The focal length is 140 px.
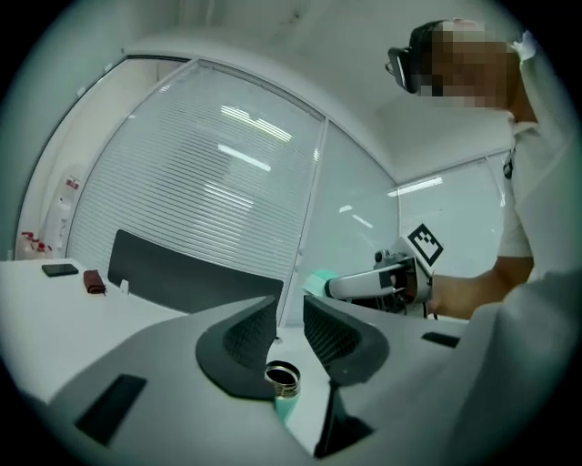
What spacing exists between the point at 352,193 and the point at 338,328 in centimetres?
116.4

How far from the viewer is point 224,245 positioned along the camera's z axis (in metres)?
0.602

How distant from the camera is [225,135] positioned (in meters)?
0.647

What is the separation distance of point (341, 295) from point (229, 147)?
0.834 metres

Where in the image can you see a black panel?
(183, 274)

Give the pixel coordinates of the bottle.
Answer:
(283, 378)

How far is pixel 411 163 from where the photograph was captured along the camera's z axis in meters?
1.424

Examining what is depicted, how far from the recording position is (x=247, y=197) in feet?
2.225

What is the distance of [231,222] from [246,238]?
0.109m

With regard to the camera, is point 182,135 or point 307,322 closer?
point 307,322

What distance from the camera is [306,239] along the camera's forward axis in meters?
0.810

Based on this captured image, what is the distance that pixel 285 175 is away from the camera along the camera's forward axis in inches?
31.23

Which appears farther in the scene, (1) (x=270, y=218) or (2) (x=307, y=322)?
(1) (x=270, y=218)

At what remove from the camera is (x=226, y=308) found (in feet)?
0.271

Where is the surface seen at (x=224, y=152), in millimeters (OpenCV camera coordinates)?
(-354, -420, 639)

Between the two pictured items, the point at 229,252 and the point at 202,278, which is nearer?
the point at 202,278

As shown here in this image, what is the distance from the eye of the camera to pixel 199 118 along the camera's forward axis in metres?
0.580

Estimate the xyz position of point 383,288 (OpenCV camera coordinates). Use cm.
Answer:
(10.8, 6.8, 13.5)

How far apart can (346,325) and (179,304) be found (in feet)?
2.268
